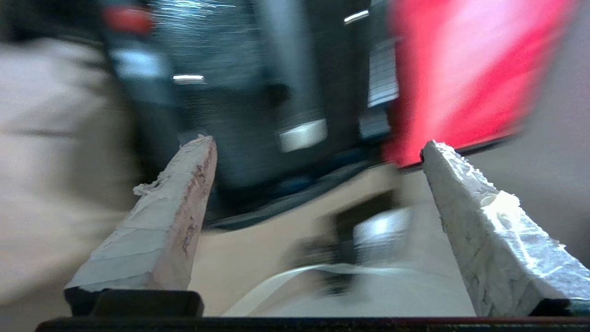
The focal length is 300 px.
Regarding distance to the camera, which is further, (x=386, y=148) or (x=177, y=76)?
(x=386, y=148)

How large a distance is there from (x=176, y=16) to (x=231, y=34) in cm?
3.7

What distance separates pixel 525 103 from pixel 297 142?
0.830 feet

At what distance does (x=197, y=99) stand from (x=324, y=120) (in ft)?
0.38

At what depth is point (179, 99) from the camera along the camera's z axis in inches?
8.59

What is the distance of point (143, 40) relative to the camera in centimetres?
19.0

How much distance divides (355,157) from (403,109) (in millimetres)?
70

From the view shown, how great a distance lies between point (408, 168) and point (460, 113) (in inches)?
2.92

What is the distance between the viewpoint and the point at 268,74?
236mm

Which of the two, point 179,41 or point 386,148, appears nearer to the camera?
point 179,41

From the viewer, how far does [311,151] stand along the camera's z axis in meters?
0.29

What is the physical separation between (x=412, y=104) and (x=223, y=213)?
206 mm

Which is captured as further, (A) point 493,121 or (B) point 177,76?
(A) point 493,121

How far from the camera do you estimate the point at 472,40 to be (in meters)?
0.25

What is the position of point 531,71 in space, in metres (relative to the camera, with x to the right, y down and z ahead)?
(0.236, -0.096, 0.294)

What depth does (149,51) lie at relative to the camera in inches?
7.66

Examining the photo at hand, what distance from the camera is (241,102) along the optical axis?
9.42 inches

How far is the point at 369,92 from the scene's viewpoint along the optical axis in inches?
11.03

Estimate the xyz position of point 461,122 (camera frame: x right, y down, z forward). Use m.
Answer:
(0.168, -0.046, 0.300)

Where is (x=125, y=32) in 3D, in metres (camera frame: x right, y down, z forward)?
(-0.108, -0.084, 0.184)

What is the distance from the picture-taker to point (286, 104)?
256mm
